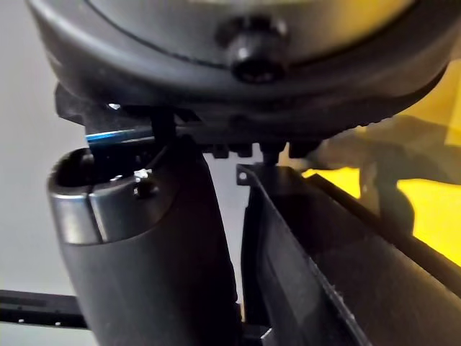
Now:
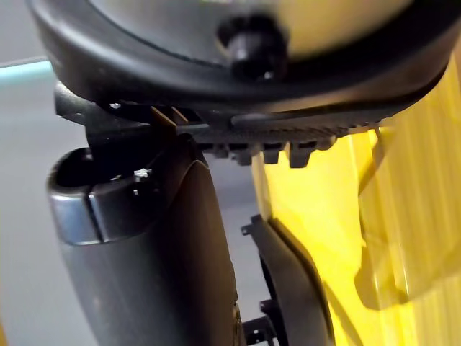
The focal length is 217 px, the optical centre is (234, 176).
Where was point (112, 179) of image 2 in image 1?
on the gripper
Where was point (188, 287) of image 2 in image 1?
on the gripper
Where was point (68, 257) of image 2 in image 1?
on the gripper
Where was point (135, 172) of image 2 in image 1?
on the gripper
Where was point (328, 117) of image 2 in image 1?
on the gripper
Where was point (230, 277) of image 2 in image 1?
on the gripper
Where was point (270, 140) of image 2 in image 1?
on the gripper
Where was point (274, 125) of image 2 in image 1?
on the gripper
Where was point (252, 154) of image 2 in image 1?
on the gripper
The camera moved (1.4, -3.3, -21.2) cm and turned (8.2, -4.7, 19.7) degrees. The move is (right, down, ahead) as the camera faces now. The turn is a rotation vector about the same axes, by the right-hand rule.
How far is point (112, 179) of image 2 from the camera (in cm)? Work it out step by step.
In image 1: it moves with the camera, so can't triangulate
Depth ≈ 4.9 cm
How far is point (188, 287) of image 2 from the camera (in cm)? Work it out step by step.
In image 1: it moves with the camera, so can't triangulate
Depth ≈ 6.2 cm
